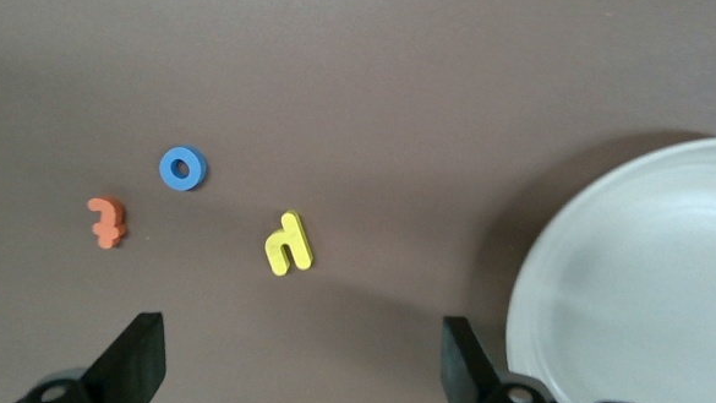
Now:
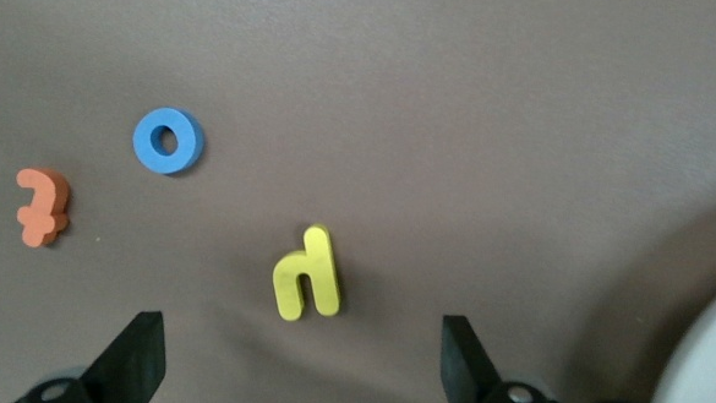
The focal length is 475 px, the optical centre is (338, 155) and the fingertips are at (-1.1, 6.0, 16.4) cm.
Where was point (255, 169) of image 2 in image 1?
[243, 179]
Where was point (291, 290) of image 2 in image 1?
[278, 256]
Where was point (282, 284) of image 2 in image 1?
[272, 252]
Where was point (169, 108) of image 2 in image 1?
[180, 147]
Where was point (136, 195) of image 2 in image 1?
[167, 206]
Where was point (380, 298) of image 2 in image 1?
[340, 251]
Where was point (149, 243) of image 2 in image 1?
[181, 236]
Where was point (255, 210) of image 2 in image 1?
[247, 206]
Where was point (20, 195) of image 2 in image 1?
[92, 216]
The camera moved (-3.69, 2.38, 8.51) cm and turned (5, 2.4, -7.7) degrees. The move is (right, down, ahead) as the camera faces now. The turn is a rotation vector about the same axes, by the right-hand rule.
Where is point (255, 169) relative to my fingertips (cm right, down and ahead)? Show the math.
Same point in image 1: (243, 179)
Lens distortion: small
With the camera's turn undone = (243, 179) rotated by (-5, -2.4, 7.7) degrees = (216, 207)
Shift in x = 216 − 255 = -39 px
Pixels from centre = 216 − 338 = -122 px
Depth = (focal length × move right − pixels from centre × move ahead) / shift = (475 × (-3.69) − (-122) × 8.51) / (-39) = (-1752.75 − (-1038.22)) / (-39) = -714.53 / (-39) = 18.3 cm
Right of the camera = (x − centre x) × depth / focal length = (255 − 338) × 18.3 / 475 = -3.2 cm
Down from the camera = (y − centre y) × depth / focal length = (169 − 155) × 18.3 / 475 = 0.5 cm
Offset = (right, down, depth) − fingertips = (-3.2, 0.5, 18.3) − (-1.1, 6.0, 16.4) = (-2.1, -5.5, 1.9) cm
Between the fingers? no
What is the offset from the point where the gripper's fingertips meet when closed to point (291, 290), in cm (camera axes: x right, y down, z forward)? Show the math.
Same point in image 1: (278, 256)
Lens distortion: small
With the camera's turn undone = (278, 256) rotated by (-5, -2.4, 7.7) degrees = (240, 290)
Shift in x = 240 − 291 = -51 px
Pixels from centre = 240 − 338 = -98 px
Depth = (focal length × move right − pixels from centre × move ahead) / shift = (475 × (-3.69) − (-98) × 8.51) / (-51) = (-1752.75 − (-833.98)) / (-51) = -918.77 / (-51) = 18.0 cm
Right of the camera = (x − centre x) × depth / focal length = (291 − 338) × 18.0 / 475 = -1.8 cm
Down from the camera = (y − centre y) × depth / focal length = (290 − 155) × 18.0 / 475 = 5.1 cm
Offset = (right, down, depth) − fingertips = (-1.8, 5.1, 18.0) − (-1.1, 6.0, 16.4) = (-0.7, -0.9, 1.6) cm
Between the fingers? no
